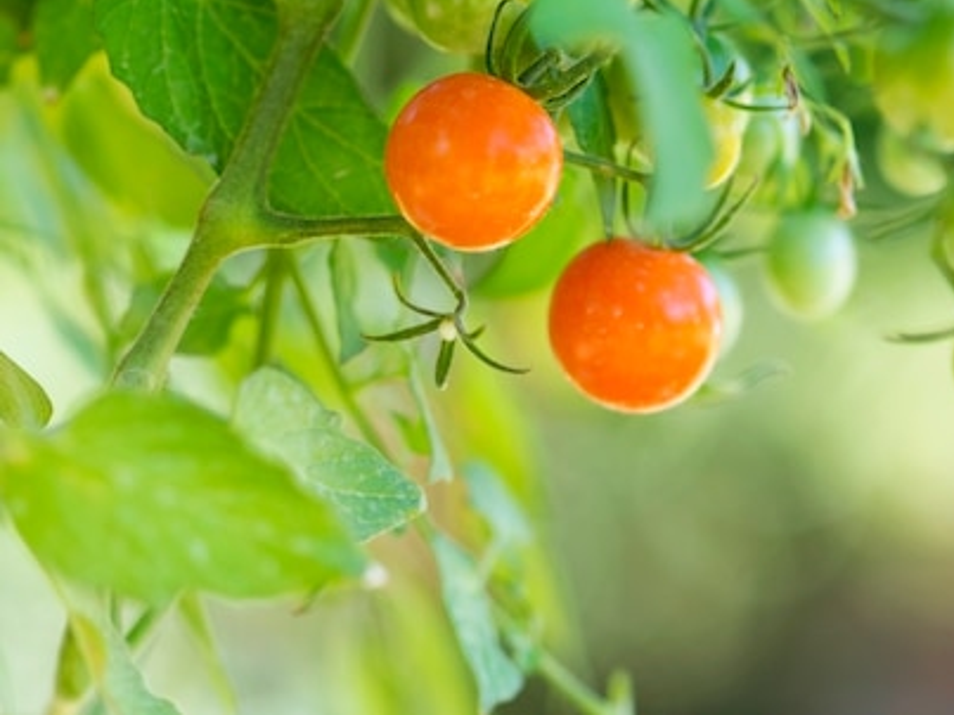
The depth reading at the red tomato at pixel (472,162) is 0.364 metres.
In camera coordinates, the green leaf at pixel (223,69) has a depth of 0.419 metres.
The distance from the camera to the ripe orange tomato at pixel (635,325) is 0.409 metres.
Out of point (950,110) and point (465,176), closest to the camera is point (465,176).
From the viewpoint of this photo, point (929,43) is 0.455 metres away.
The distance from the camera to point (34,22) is 0.480 metres.
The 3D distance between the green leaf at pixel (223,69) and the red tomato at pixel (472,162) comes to 0.070 metres.
